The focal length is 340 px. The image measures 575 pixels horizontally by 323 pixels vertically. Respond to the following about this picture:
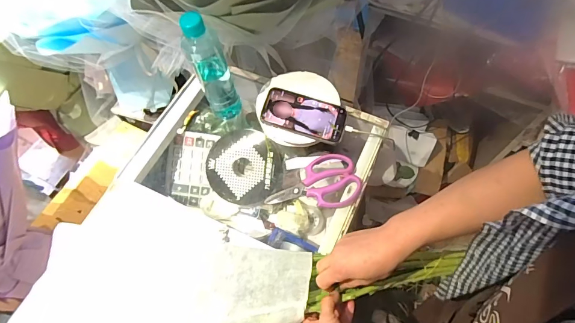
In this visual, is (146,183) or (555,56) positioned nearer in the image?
(146,183)

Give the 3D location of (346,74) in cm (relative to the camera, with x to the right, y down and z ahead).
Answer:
(28.4, -41.4, 163.0)

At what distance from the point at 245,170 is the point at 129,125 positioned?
0.867 m

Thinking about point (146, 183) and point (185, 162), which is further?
point (185, 162)

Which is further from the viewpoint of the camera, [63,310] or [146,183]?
[146,183]

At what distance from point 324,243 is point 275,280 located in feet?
0.425

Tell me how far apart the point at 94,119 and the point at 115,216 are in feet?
2.891

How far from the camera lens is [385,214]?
1.238m

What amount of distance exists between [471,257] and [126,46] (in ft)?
3.147

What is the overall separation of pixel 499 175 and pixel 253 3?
0.396 metres

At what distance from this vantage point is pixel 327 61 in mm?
782

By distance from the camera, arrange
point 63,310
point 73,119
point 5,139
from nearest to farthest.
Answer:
1. point 63,310
2. point 5,139
3. point 73,119

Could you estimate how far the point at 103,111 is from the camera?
1.311m

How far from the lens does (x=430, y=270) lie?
487 mm

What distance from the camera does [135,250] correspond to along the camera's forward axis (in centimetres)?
57.1

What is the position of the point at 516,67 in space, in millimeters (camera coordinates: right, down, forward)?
(521, -214, 763)

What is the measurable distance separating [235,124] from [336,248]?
14.46 inches

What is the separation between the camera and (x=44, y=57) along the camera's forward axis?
2.949 feet

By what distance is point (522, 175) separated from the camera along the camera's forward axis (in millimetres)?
342

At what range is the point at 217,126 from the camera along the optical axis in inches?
27.60

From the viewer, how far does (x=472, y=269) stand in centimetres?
42.3

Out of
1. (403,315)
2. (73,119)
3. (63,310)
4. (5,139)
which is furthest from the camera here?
(73,119)

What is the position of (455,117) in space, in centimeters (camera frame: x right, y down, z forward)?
(58.9, -15.4, 117.9)
